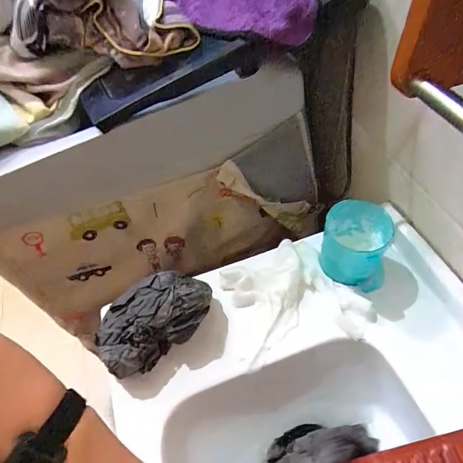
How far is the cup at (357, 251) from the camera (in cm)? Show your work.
Opposite edges: (366, 201), (346, 285)
Physical size ≈ 11.5 cm
Size in the image = √((366 - 346)² + (285 - 201)²) = 86 px
Focal length ≈ 360 px
Distance = focal length · physical size / size in the image = 360 · 11.5 / 86 = 48.1 cm
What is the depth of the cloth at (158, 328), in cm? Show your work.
Opposite edges: (106, 367), (209, 284)
Physical size ≈ 16.4 cm
Size in the image = √((209 - 106)² + (367 - 284)²) = 132 px
Distance = focal length · physical size / size in the image = 360 · 16.4 / 132 = 44.7 cm
